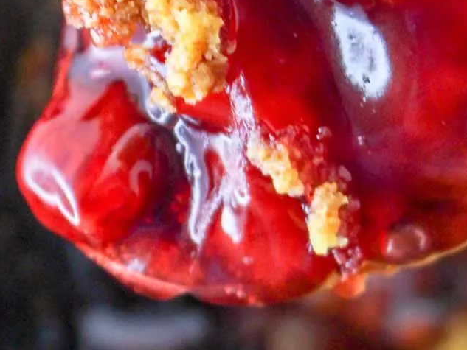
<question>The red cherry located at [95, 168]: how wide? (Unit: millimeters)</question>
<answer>roughly 17 millimeters</answer>
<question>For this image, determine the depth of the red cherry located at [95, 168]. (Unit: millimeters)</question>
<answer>roughly 215 millimeters</answer>
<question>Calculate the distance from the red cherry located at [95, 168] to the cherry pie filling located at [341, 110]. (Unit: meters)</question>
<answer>roughly 0.031 meters</answer>
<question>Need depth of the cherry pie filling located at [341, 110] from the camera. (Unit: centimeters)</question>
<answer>roughly 20.7 centimeters</answer>
